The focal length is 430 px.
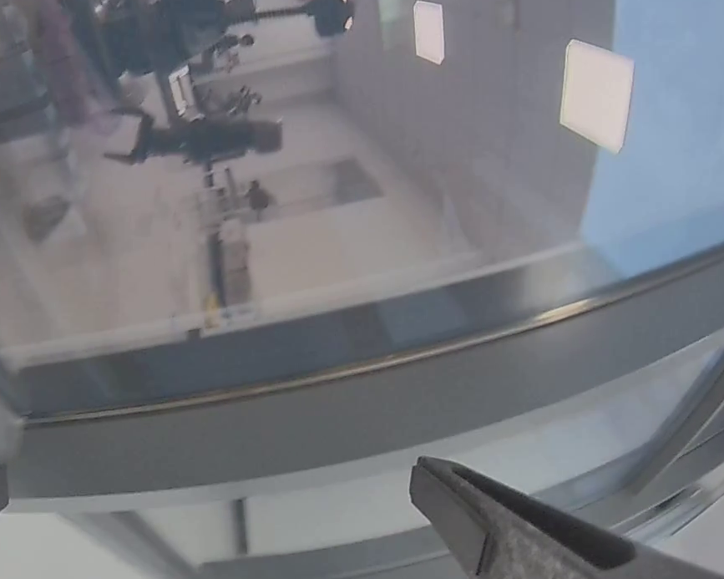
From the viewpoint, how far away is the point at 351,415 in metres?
0.648

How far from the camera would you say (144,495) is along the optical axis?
21.08 inches

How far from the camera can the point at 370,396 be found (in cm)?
67.0

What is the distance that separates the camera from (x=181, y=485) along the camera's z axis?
55.3 centimetres

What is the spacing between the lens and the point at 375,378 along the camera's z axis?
69.3cm

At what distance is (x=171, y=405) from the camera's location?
63.0 centimetres

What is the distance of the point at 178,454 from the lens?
1.936 ft

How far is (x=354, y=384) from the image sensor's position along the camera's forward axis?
68.7 cm

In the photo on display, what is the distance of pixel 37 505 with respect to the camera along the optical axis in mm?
493
